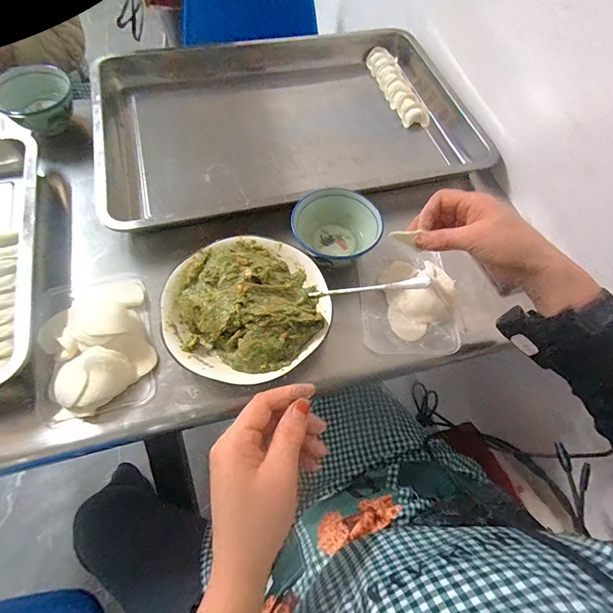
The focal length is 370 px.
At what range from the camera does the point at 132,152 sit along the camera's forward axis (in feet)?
1.967

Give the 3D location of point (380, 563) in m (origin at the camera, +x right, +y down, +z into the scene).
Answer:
(0.055, 0.191, 0.275)

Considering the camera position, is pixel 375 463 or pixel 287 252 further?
pixel 375 463

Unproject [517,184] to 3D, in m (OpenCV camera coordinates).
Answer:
(0.334, -0.194, 0.584)

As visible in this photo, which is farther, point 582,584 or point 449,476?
point 449,476

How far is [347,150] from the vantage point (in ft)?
2.136

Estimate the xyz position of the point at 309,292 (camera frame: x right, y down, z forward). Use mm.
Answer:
(4, -17, 459)

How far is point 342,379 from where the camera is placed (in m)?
0.447

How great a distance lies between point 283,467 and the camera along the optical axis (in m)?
0.265

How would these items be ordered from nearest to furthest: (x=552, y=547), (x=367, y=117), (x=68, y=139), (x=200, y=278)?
(x=552, y=547) → (x=200, y=278) → (x=68, y=139) → (x=367, y=117)

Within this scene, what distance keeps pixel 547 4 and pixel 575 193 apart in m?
0.261

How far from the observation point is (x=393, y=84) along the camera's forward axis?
0.724 metres

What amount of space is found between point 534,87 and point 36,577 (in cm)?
146.9

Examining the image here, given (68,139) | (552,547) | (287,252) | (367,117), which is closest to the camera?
(552,547)

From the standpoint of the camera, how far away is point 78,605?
59.5 cm

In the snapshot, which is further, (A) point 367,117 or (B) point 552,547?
(A) point 367,117

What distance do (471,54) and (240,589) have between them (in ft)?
2.656

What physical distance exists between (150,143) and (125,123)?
0.057 meters

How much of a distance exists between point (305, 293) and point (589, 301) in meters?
0.286

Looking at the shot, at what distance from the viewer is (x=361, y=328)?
1.520ft

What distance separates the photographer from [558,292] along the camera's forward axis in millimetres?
347

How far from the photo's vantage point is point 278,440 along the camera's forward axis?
0.274 metres

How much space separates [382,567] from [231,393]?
0.743ft
